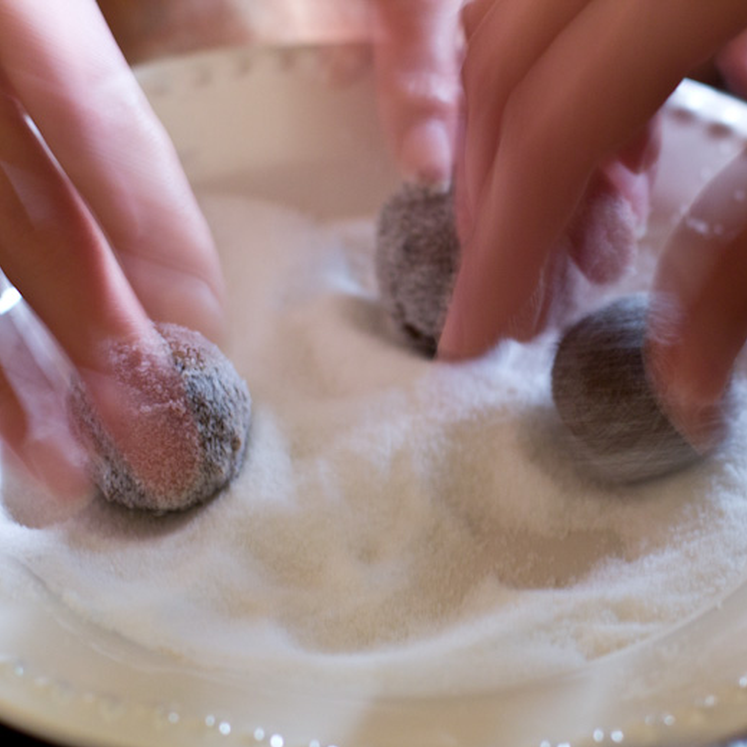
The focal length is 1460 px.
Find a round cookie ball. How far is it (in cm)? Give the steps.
Position in the image: (207, 418)
Edges: (107, 498), (235, 372)
Size in pixels = sqrt((235 - 107)**2 + (498 - 372)**2) = 180 px
Real size ~ 3.0 cm
Distance = focal length * real size / size in pixels = 1460 * 3.0 / 180 = 24.3 cm
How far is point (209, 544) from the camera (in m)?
0.244
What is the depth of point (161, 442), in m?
0.237
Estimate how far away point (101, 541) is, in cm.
24.3
